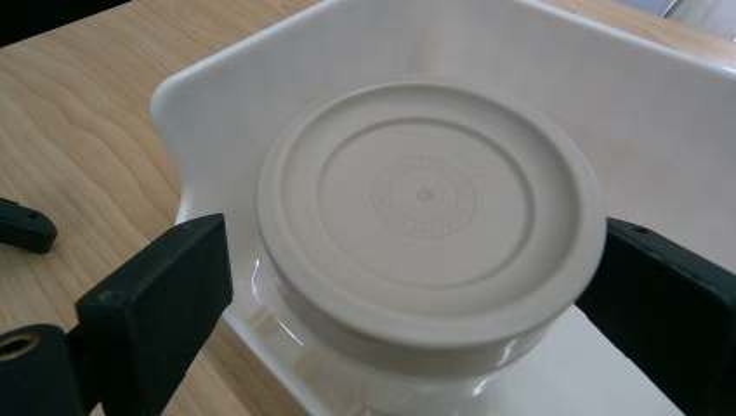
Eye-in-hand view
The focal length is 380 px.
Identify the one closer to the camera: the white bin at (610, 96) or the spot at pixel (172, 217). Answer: white bin at (610, 96)
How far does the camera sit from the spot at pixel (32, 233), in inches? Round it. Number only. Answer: 7
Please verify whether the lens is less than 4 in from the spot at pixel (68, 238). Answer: no
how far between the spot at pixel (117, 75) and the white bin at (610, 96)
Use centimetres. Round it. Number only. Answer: 30
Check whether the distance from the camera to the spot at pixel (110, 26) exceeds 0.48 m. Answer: no
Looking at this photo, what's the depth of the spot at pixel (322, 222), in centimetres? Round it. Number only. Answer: 9
